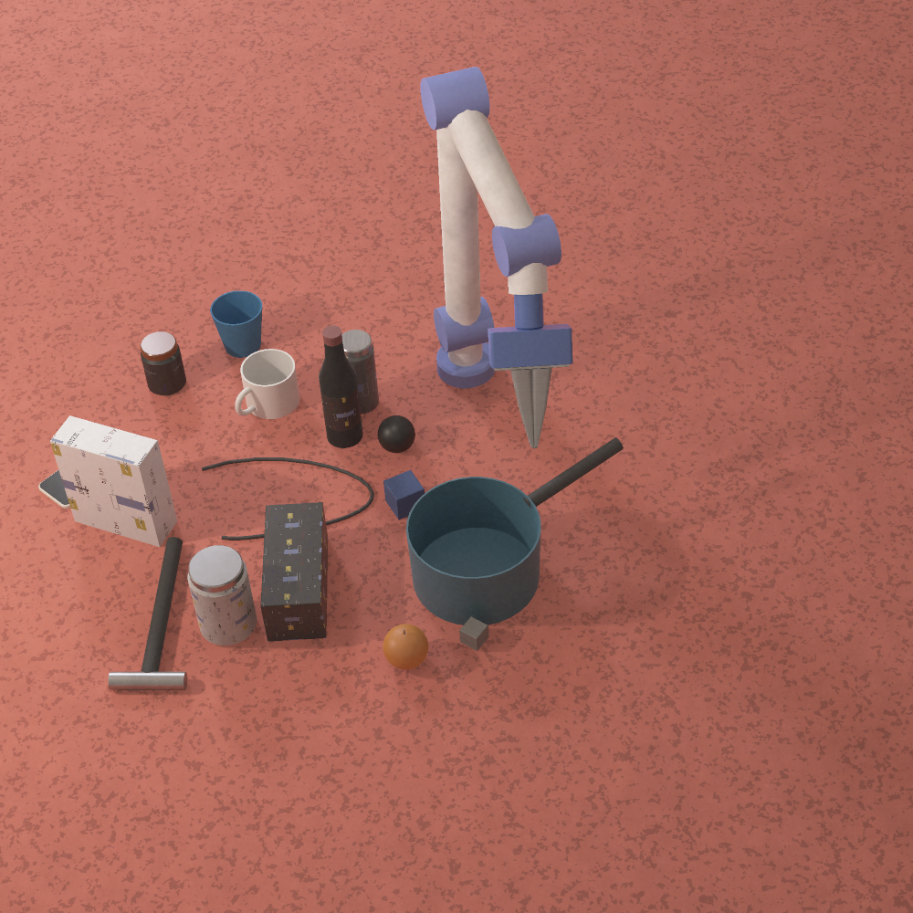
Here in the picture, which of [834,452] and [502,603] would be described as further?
[834,452]

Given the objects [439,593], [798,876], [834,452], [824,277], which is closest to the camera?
[798,876]

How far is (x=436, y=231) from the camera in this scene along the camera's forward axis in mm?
3117

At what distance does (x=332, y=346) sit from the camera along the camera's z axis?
8.509 feet

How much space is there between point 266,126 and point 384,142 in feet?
0.829

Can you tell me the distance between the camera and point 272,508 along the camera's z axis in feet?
8.322

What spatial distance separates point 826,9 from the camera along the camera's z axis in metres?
3.587

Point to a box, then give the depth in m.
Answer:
(114, 480), 2.522 m

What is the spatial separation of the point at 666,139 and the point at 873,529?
105.4cm

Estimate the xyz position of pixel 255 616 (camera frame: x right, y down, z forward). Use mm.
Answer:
(-299, 238, 2474)

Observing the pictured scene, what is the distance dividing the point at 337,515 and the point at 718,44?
4.917 feet

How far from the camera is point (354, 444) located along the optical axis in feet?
8.985

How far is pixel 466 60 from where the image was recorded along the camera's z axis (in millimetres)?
3505

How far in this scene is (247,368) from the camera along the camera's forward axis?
2.795 metres

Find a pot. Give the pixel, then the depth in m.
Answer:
(483, 543), 2.579 m

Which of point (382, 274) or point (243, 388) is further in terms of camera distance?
point (382, 274)

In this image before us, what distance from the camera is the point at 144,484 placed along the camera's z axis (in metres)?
2.502

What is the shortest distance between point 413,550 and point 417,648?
5.68 inches

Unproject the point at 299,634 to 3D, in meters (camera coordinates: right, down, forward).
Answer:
(-0.232, 0.264, 2.460)
